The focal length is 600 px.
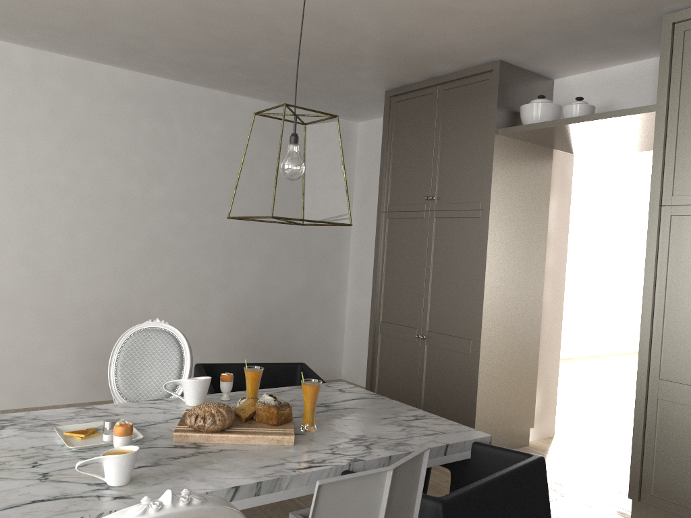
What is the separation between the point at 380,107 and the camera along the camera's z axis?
489cm

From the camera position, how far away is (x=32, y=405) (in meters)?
4.01

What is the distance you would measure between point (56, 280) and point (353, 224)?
2537mm

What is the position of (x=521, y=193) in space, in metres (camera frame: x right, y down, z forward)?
(1.10, -0.40, 3.71)

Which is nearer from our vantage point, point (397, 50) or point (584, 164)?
point (397, 50)

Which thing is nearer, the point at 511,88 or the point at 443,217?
the point at 511,88

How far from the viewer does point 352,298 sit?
546 cm

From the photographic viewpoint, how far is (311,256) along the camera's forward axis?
17.3ft

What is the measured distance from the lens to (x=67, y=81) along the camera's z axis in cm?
404

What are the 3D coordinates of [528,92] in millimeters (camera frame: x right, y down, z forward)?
(1134, -1033, 3703)

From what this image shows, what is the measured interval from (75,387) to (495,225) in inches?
120

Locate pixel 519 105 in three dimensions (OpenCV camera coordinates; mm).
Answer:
(1061, -938, 3655)

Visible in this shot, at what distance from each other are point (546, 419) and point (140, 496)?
3308 millimetres

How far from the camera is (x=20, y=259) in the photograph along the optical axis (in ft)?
12.9

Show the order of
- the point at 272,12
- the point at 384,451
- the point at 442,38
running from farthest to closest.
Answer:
the point at 442,38 → the point at 272,12 → the point at 384,451

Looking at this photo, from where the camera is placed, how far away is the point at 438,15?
2957 millimetres

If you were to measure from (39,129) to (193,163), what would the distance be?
3.53ft

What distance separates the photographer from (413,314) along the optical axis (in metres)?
4.07

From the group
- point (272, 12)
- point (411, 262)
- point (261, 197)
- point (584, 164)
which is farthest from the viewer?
point (584, 164)

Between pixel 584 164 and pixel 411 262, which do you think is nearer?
pixel 411 262

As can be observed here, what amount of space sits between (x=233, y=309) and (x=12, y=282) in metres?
1.61

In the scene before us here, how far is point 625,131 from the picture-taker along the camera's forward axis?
10.7 feet

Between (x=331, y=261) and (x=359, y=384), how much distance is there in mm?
1129
